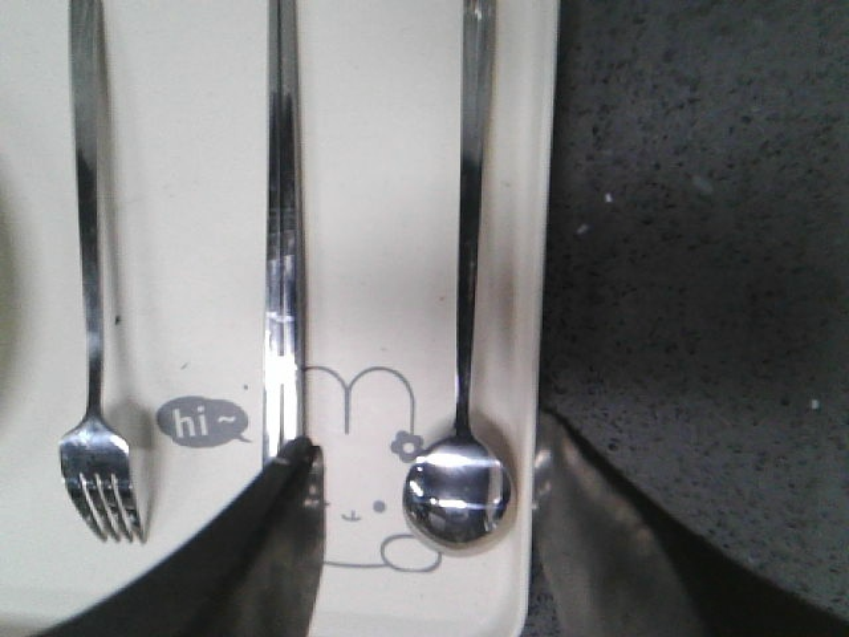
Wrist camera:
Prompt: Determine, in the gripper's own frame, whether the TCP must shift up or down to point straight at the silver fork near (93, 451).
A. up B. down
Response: B.

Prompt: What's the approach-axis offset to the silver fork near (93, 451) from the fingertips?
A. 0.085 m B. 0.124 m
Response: A.

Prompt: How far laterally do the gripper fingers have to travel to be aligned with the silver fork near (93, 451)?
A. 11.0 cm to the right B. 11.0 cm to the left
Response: B.

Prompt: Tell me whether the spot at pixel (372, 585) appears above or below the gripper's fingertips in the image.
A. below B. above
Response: A.

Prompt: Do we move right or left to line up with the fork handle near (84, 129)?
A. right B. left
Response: B.

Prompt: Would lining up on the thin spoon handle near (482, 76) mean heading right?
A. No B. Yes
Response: B.

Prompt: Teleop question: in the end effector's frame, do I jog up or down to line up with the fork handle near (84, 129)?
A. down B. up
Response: B.

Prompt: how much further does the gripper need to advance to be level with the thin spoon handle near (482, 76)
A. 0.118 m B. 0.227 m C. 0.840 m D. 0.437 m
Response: A.

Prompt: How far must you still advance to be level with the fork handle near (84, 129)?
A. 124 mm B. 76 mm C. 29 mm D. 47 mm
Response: A.

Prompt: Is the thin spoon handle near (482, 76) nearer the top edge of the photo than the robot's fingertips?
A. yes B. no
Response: A.

